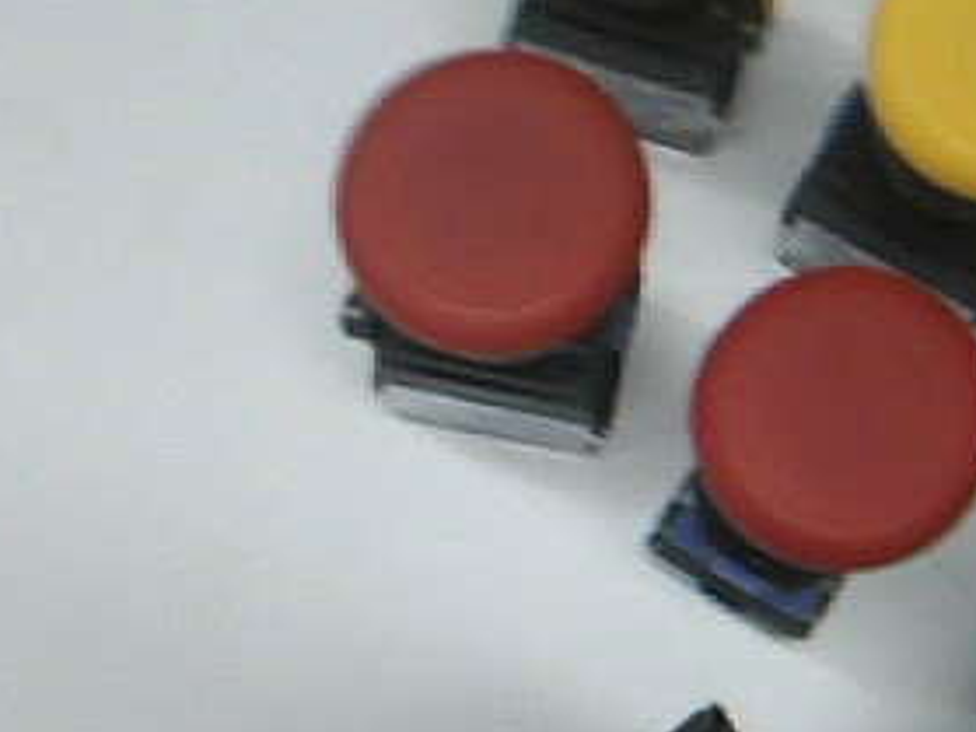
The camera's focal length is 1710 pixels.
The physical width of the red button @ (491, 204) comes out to 37 mm.
